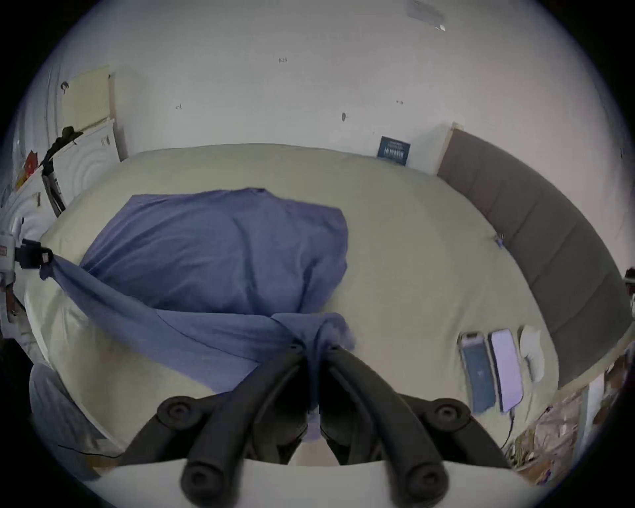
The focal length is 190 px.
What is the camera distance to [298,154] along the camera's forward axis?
747 mm

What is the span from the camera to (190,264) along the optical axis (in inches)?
9.49

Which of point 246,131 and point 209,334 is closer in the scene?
point 209,334

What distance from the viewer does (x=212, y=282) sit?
0.227 m

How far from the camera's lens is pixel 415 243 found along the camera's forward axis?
38.4 centimetres

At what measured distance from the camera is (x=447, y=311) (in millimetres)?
270

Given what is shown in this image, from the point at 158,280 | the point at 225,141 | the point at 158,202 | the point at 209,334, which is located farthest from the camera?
the point at 225,141

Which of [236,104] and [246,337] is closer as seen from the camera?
[246,337]

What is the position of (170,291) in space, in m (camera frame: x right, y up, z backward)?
(-0.205, -0.052, -0.207)

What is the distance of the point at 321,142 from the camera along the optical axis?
0.898 metres

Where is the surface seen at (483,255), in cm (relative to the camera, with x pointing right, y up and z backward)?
(44.1, -0.3, -37.2)

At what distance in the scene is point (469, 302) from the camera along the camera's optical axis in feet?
0.926

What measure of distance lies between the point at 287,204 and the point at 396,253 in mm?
247

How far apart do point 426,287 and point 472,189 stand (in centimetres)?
63.0

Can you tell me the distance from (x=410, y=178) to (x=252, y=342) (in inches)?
32.58

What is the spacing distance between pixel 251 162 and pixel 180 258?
517mm

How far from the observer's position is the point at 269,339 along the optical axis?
6.64 inches

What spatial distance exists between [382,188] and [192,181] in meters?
0.613

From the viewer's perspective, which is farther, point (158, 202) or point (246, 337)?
point (158, 202)

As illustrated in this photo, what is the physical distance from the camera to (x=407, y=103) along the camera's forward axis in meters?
0.691

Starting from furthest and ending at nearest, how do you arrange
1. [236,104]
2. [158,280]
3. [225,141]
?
[225,141] → [236,104] → [158,280]

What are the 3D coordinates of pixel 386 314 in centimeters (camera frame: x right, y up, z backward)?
(10.4, -9.0, -26.3)

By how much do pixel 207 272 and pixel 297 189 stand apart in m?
0.332
